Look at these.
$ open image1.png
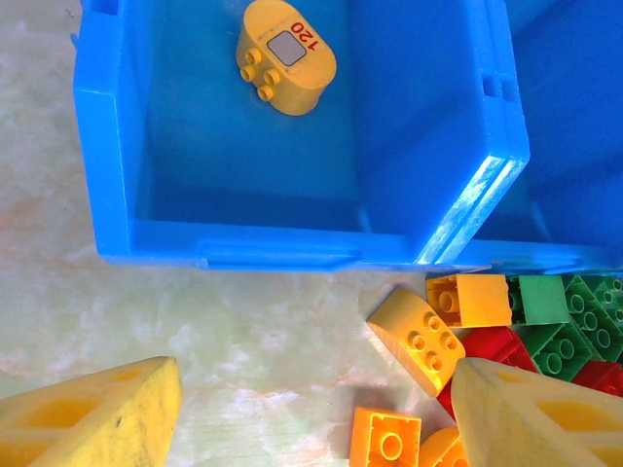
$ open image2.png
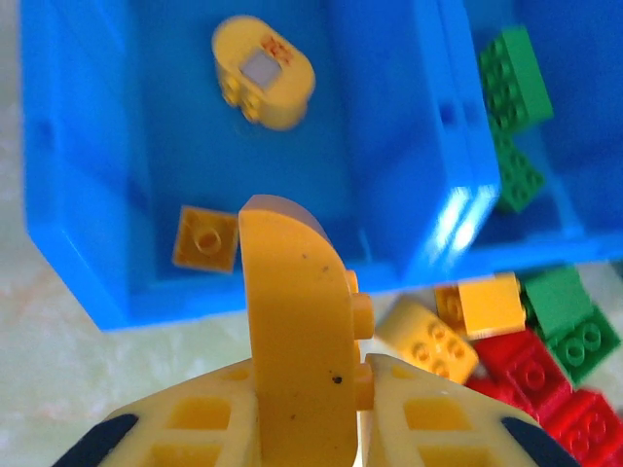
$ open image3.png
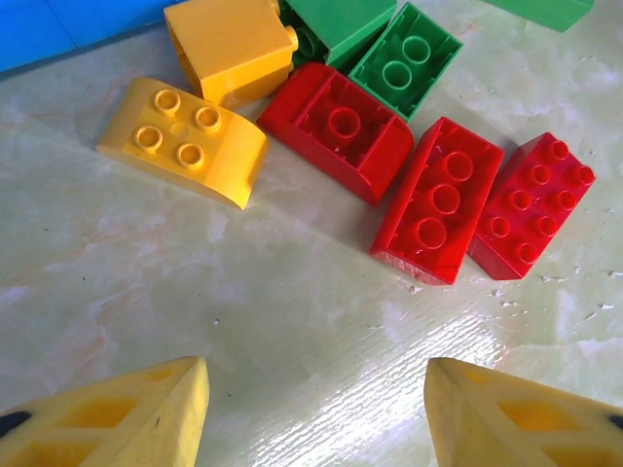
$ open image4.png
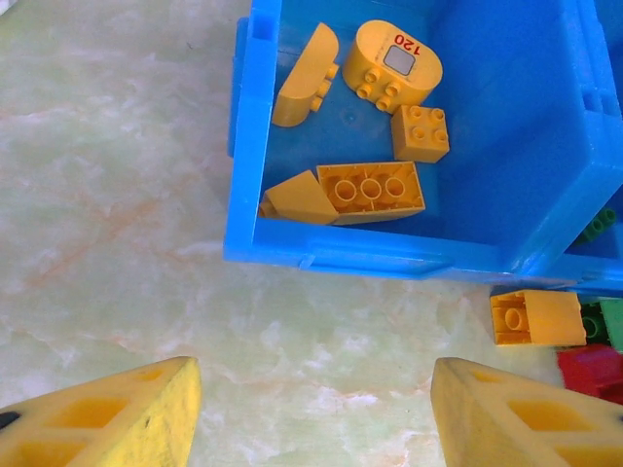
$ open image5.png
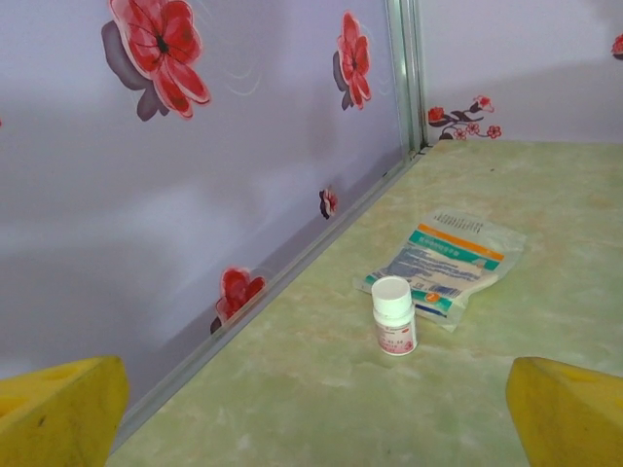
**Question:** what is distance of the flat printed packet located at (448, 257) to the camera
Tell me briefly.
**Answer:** Around 33.4 cm.

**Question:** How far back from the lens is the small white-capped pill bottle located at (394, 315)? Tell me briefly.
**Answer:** About 24.9 cm from the camera.

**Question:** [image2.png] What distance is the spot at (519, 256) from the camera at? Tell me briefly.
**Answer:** Roughly 20.6 cm.

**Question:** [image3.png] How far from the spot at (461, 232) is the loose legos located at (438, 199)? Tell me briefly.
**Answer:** The distance is about 1.6 cm.

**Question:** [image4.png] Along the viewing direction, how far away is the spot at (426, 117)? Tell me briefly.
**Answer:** 25.5 cm.

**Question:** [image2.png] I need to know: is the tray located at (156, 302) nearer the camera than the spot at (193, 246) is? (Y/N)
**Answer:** Y

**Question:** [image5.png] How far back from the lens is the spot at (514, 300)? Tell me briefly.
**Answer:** The camera is 28.5 cm from the spot at (514, 300).

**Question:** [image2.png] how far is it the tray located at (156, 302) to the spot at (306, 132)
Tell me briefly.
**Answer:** Roughly 14.3 cm in a straight line.

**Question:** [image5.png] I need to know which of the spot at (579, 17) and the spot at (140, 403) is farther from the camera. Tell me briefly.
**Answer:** It's the spot at (579, 17).

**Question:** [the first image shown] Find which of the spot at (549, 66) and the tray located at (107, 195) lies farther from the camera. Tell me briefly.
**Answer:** The spot at (549, 66), by depth.

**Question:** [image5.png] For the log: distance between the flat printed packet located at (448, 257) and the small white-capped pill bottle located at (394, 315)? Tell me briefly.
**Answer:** That's roughly 11.2 cm.

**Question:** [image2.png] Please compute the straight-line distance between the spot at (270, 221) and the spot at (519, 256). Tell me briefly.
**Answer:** I'd say 18.3 cm.

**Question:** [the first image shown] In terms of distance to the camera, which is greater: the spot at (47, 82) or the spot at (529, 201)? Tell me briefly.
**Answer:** The spot at (529, 201) is farther.

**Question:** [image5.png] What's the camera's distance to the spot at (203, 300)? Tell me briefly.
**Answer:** The depth is 38.4 cm.

